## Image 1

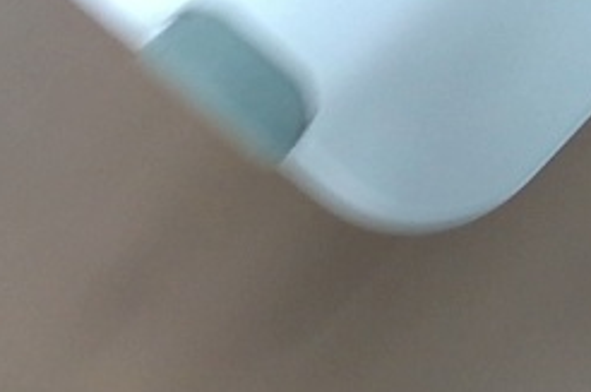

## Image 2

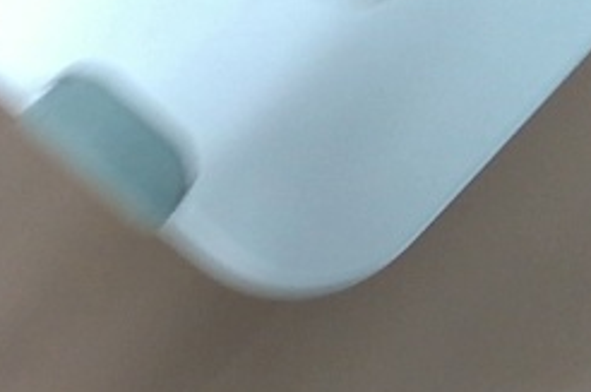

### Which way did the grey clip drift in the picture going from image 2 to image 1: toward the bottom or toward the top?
toward the top

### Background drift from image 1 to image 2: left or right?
left

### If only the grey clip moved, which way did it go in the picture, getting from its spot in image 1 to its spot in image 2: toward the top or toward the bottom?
toward the bottom

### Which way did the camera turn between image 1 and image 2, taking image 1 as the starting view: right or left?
right

